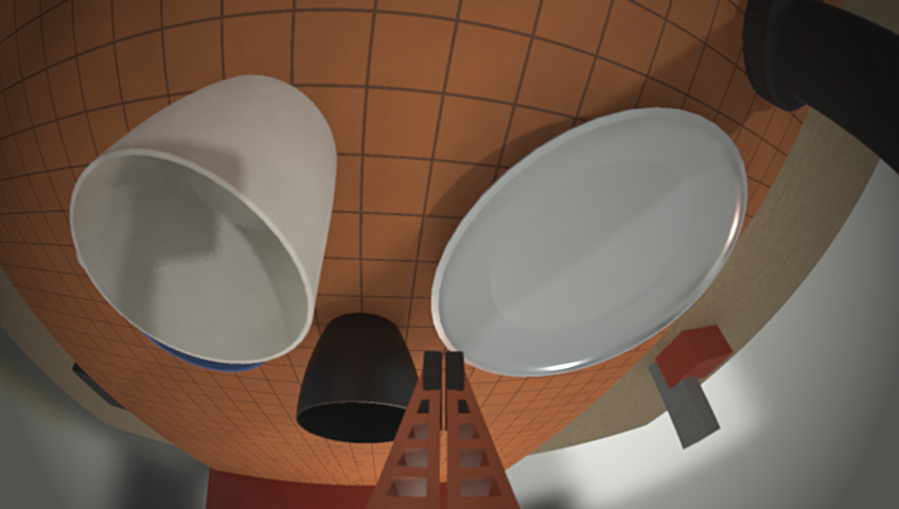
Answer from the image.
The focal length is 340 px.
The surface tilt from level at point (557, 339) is 20 deg.
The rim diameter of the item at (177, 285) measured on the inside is 8.4 cm.
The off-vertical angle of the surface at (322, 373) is 6 deg.
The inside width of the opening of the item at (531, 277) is 22.3 cm.
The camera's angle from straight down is 43 deg.
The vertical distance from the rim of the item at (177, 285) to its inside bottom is 7.5 cm.
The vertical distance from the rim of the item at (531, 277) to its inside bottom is 2.0 cm.
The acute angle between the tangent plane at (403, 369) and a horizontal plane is 82 deg.
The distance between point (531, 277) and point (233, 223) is 17.7 cm.
